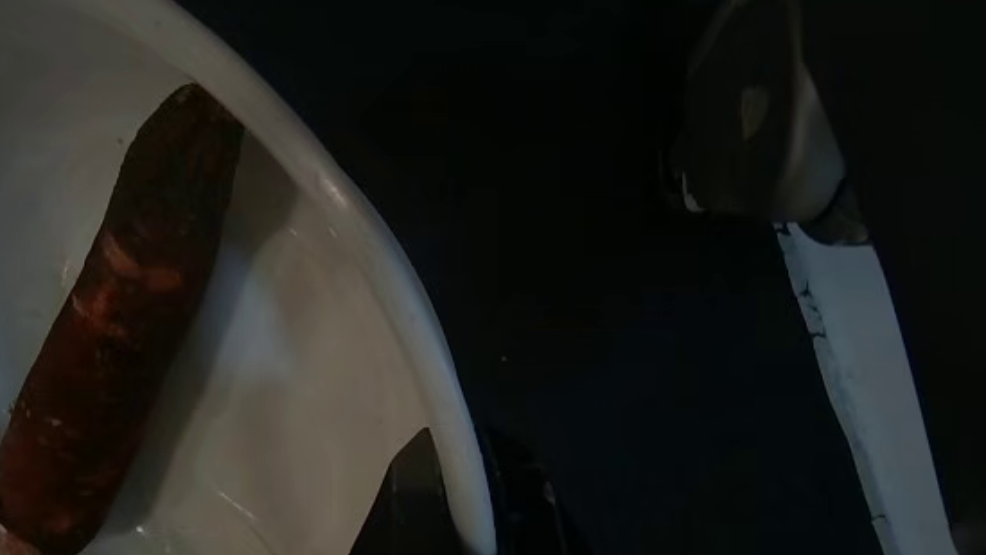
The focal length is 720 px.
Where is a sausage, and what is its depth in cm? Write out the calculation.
Location: (90, 390)
Edge pixels: (61, 307), (173, 357)
Size in pixels = √((173 − 61)² + (357 − 307)²) = 123 px
Physical size ≈ 2.0 cm
Distance = focal length × physical size ÷ size in pixels = 720 × 2.0 ÷ 123 = 11.7 cm
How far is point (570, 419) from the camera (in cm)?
38.8
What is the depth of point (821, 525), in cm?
41.5
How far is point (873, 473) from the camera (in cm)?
41.8
